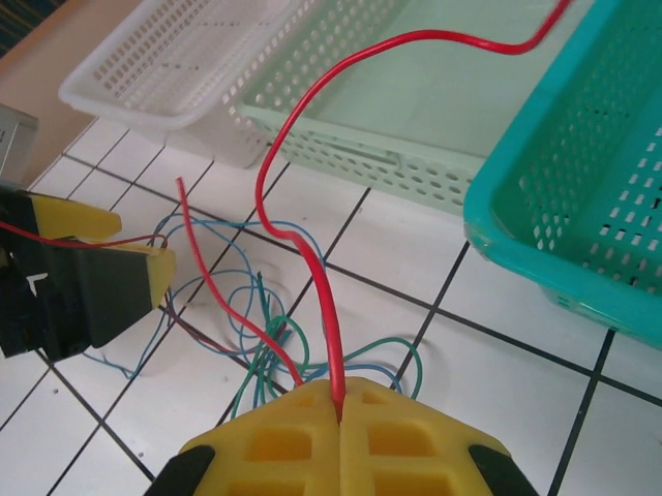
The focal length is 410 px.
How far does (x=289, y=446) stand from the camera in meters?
0.072

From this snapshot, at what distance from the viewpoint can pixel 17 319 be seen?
8.39 inches

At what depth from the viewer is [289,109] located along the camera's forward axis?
1.292 feet

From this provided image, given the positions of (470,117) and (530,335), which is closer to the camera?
(530,335)

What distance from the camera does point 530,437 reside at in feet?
0.736

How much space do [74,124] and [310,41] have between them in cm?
45.6

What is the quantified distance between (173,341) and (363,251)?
0.588ft

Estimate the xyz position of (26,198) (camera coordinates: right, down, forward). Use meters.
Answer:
(-0.208, -0.037, 0.276)

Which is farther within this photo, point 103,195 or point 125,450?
point 103,195

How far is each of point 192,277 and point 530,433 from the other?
0.963ft

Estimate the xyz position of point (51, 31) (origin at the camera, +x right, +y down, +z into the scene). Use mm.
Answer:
(-425, -336, 615)

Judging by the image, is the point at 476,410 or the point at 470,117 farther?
the point at 470,117

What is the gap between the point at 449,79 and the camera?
389 mm

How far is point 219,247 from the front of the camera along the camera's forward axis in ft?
1.266

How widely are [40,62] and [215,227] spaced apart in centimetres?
47.2

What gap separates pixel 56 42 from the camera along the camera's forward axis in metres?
0.622

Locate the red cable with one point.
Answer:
[324,310]

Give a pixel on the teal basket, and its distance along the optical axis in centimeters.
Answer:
(548, 196), 23.0 centimeters

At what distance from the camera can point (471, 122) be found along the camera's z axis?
352 mm
